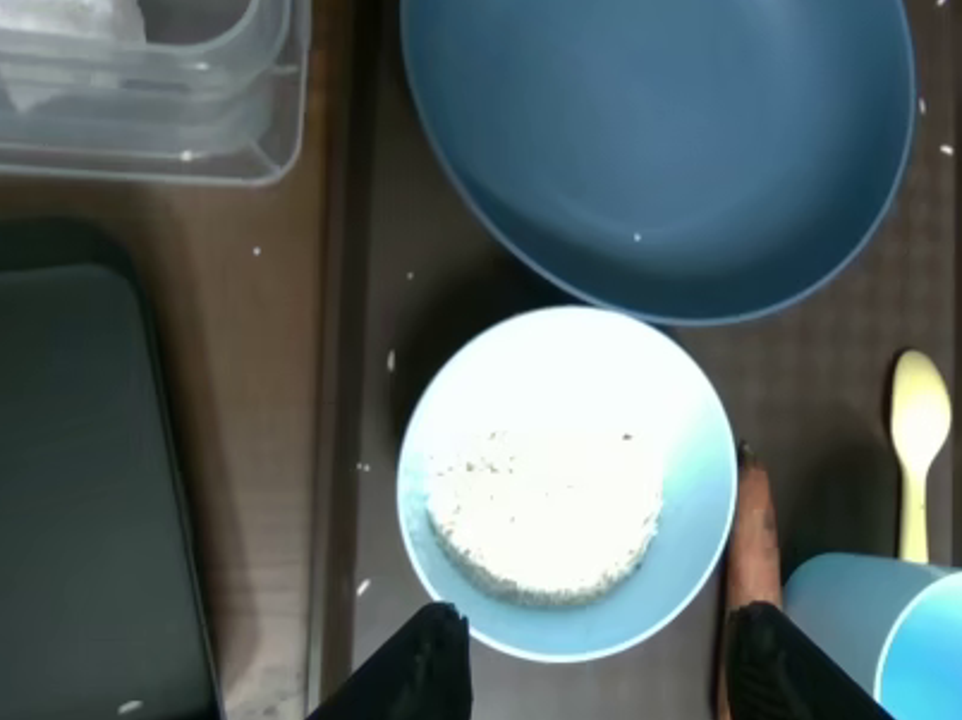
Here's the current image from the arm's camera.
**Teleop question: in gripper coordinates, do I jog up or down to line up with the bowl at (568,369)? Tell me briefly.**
Shift down.

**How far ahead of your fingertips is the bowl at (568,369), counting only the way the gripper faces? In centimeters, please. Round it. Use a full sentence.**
The fingertips would come level with the bowl at (568,369) after a forward move of 20 centimeters.

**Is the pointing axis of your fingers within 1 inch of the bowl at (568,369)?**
No

